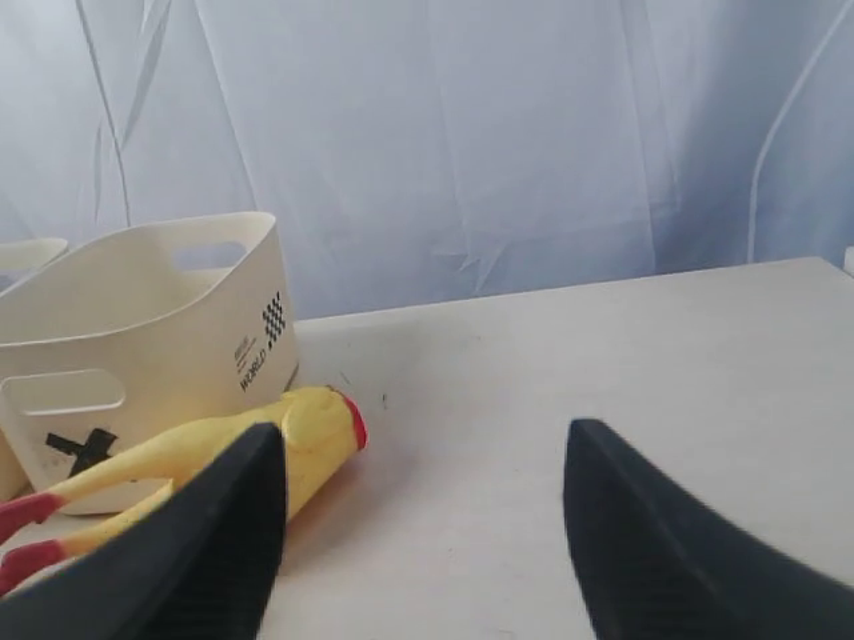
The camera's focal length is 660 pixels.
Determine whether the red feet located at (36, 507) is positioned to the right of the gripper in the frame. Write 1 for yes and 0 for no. 0
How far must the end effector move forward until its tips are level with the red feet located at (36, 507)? about 0.194 m
